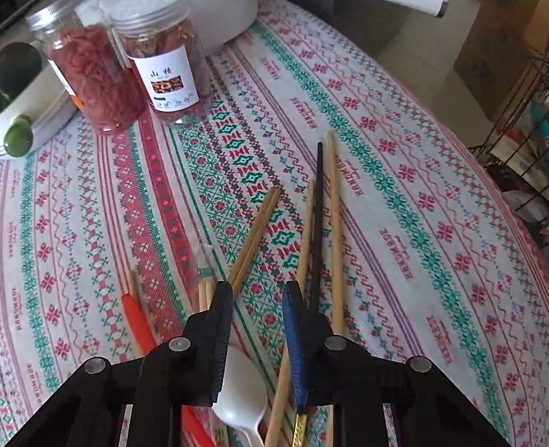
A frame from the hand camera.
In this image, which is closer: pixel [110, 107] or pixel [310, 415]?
pixel [310, 415]
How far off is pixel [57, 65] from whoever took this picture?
about 5.7 inches
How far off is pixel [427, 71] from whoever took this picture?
about 31.0 inches
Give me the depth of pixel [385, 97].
about 9.9 inches
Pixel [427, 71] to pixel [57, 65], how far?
about 41.2 inches
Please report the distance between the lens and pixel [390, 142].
about 8.9 inches
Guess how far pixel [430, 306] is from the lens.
about 6.8 inches
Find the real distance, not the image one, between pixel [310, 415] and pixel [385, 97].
about 11.2 inches
